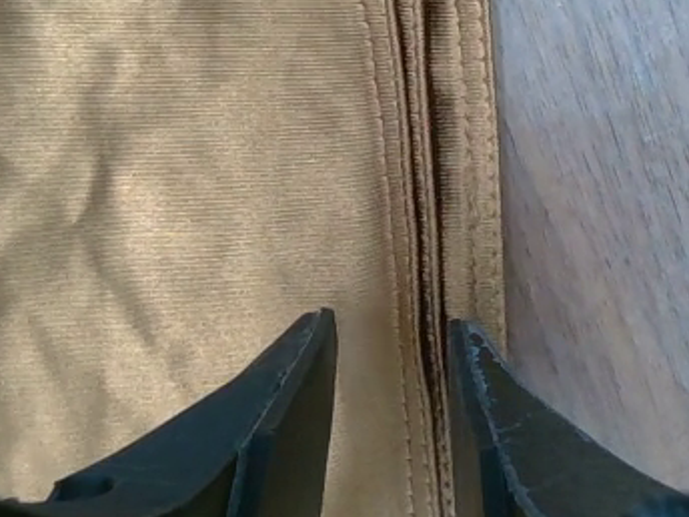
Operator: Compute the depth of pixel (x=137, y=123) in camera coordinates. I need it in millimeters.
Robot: Somewhere near 165mm.
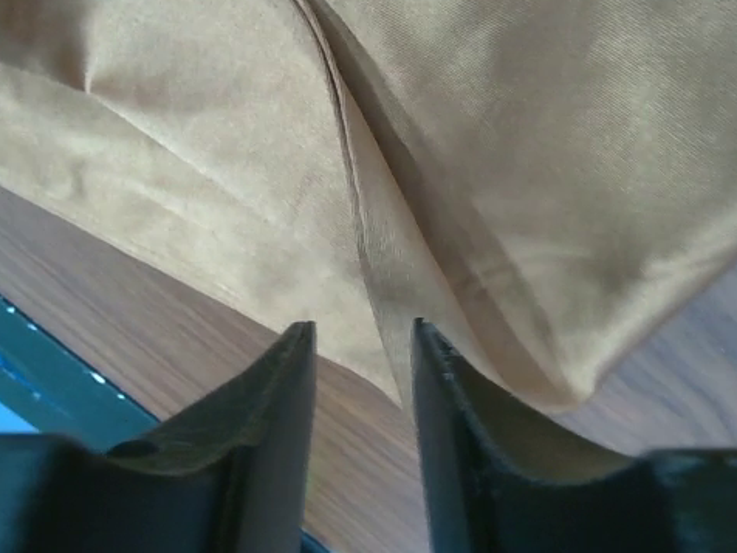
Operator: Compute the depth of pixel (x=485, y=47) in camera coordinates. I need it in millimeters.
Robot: Somewhere near 141mm.
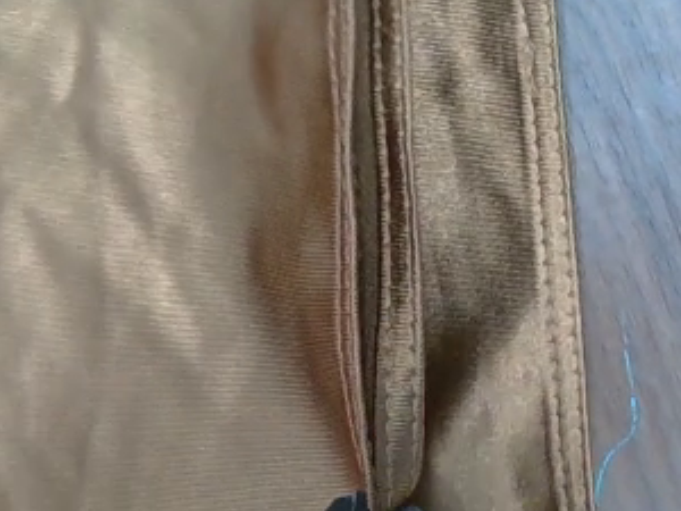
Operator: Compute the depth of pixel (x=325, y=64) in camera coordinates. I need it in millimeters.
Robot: Somewhere near 167mm.
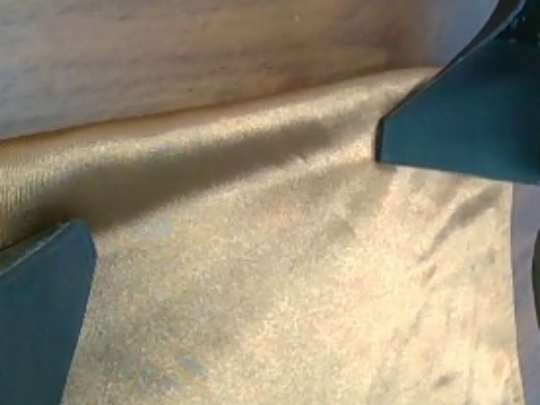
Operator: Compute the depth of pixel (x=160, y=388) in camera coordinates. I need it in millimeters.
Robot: Somewhere near 177mm.
